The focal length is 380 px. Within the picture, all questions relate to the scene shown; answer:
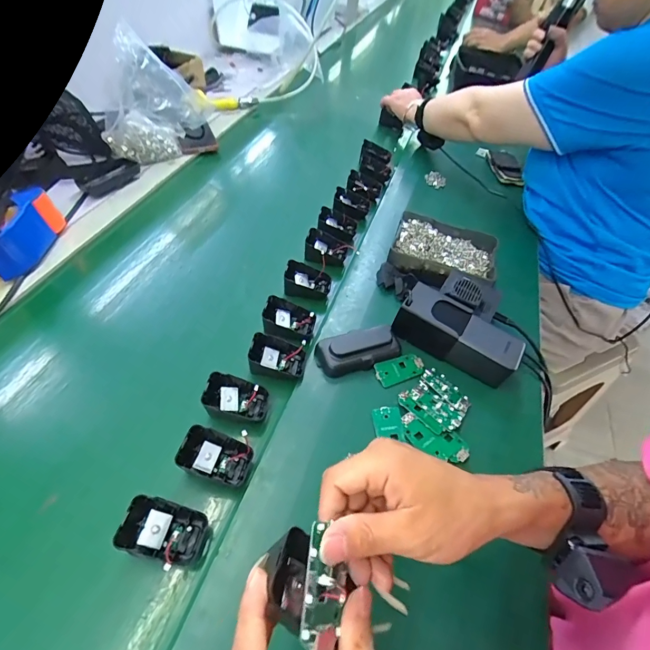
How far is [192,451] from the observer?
37.3 centimetres

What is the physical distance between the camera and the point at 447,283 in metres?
0.53

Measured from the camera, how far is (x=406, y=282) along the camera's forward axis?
1.869 feet

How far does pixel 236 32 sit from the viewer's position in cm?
117.1

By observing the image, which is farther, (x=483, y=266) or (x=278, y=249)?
(x=278, y=249)

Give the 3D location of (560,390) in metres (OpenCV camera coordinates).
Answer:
(0.518, 0.145, 0.829)

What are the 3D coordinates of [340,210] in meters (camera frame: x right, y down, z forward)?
(0.027, -0.199, 0.658)

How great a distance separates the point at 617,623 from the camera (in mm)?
251

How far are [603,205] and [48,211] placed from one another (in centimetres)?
90.8

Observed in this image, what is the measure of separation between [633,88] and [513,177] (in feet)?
0.82

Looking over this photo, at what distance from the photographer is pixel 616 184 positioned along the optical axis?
0.64 m

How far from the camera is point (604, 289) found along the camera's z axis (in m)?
0.69

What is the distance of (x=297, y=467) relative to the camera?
40.0 cm

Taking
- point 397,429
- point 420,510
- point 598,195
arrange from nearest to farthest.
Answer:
point 420,510
point 397,429
point 598,195

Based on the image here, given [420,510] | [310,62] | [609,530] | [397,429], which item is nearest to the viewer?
[420,510]

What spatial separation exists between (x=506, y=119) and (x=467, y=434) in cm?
57.8

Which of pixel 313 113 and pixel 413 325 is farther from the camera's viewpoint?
pixel 313 113

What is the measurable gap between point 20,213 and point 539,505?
0.70 m

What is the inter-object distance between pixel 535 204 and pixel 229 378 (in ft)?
2.15

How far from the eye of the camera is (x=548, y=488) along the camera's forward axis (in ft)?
0.89

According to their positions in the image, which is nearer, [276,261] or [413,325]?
[413,325]

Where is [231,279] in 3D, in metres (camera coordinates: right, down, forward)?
(-0.157, -0.076, 0.638)

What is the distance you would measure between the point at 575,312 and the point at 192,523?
2.373 ft
